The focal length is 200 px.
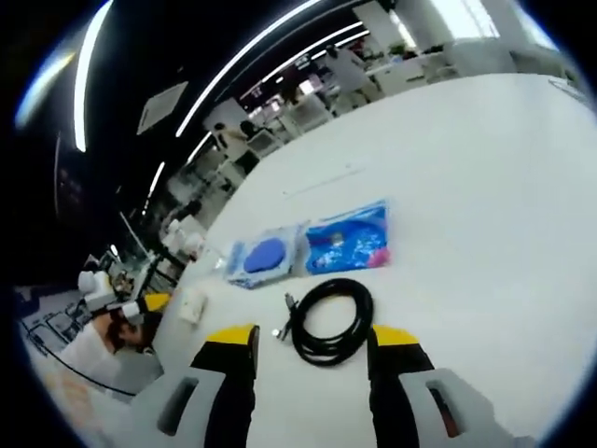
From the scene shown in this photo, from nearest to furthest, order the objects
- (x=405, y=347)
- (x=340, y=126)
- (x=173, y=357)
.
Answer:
(x=405, y=347)
(x=173, y=357)
(x=340, y=126)

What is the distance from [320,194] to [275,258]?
0.570ft

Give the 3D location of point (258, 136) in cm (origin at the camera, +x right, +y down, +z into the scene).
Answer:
(-72.1, -140.6, 255.8)

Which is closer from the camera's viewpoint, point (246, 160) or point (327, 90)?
point (327, 90)

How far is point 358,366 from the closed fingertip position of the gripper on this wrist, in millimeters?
92

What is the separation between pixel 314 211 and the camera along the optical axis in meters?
0.397

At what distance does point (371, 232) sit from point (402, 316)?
0.121 meters

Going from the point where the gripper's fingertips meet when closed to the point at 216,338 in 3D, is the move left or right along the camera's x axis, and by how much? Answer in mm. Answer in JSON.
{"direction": "left", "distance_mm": 57}

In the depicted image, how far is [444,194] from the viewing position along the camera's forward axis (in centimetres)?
22.7

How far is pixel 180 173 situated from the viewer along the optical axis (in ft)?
13.806

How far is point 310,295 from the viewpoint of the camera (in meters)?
0.246

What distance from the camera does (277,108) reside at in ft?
10.122

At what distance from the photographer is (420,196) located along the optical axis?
0.254 meters

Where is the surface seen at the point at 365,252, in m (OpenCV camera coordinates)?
(0.074, 0.025, 0.248)

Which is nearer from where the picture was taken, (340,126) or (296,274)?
(296,274)

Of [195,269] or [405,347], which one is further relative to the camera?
[195,269]

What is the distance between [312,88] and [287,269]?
3452mm

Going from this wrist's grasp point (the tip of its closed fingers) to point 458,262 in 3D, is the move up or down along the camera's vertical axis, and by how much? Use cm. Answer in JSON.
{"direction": "up", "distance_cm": 2.4}

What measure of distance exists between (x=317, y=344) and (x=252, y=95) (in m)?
3.883

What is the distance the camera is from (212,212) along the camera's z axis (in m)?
4.371

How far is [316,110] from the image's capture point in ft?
6.878

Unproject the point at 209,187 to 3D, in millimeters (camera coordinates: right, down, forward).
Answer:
(-2591, -1213, 4601)

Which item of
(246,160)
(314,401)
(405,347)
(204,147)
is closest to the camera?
(405,347)

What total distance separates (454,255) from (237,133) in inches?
136.69

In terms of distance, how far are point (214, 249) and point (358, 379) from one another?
482mm

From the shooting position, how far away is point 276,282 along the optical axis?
1.058 ft

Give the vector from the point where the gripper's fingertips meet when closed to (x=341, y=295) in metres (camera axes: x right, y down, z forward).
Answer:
(0.030, 0.021, 0.104)
